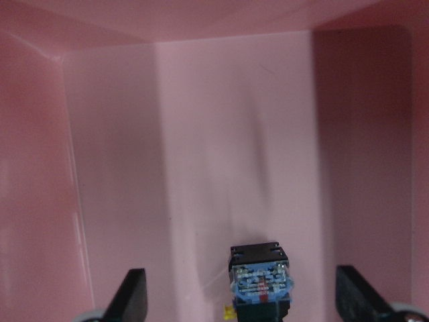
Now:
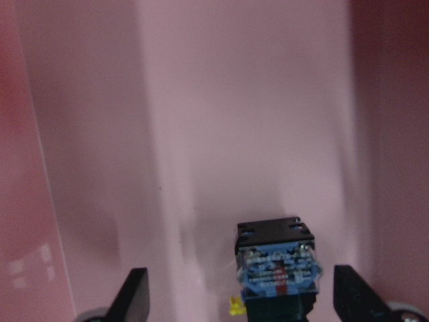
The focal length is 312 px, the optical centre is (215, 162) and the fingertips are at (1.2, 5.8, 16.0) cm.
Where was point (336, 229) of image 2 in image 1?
[305, 253]
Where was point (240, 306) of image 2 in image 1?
[232, 312]
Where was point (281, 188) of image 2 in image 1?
[264, 220]
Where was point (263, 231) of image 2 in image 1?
[250, 253]
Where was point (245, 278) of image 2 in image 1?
[236, 289]
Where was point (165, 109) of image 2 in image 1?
[177, 155]
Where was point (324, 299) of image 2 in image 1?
[296, 306]
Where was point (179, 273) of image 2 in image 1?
[183, 287]
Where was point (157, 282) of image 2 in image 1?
[164, 294]
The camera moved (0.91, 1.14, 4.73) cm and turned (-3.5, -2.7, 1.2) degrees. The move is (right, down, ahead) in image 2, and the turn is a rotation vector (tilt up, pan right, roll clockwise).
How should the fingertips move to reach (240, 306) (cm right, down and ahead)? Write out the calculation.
In image 1: (232, 312)
Lens distortion: small
Corrected for the turn = (232, 312) rotated by (3.5, 2.7, -1.2) degrees = (249, 289)
Disparity in y = 289 - 306 = -17 px
Pixels from centre = 289 - 162 = 127 px
Depth = (focal length * move down - pixels from centre * move ahead) / disparity = (312 * 1.14 - 127 * 4.73) / (-17) = (355.68 - 600.71) / (-17) = -245.03 / (-17) = 14.4 cm
Right of the camera = (x - centre x) * depth / focal length = (240 - 215) * 14.4 / 312 = 1.2 cm
Down from the camera = (y - centre y) * depth / focal length = (306 - 162) * 14.4 / 312 = 6.6 cm
From the fingertips = (right, down, depth) - fingertips = (1.2, 6.6, 14.4) - (1.2, 5.8, 16.0) = (0.0, 0.8, -1.6) cm
Would closing now pinch that exact spot? yes
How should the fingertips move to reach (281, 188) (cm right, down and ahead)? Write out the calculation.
In image 1: (264, 220)
Lens distortion: small
Corrected for the turn = (264, 220) rotated by (3.5, 2.7, -1.2) degrees = (280, 200)
Disparity in y = 200 - 188 = 12 px
Pixels from centre = 200 - 162 = 38 px
Depth = (focal length * move down - pixels from centre * move ahead) / disparity = (312 * 1.14 - 38 * 4.73) / 12 = (355.68 - 179.74) / 12 = 175.94 / 12 = 14.7 cm
Right of the camera = (x - centre x) * depth / focal length = (281 - 215) * 14.7 / 312 = 3.1 cm
Down from the camera = (y - centre y) * depth / focal length = (188 - 162) * 14.7 / 312 = 1.2 cm
From the fingertips = (right, down, depth) - fingertips = (3.1, 1.2, 14.7) - (1.2, 5.8, 16.0) = (1.9, -4.6, -1.3) cm
Would closing now pinch that exact spot? no
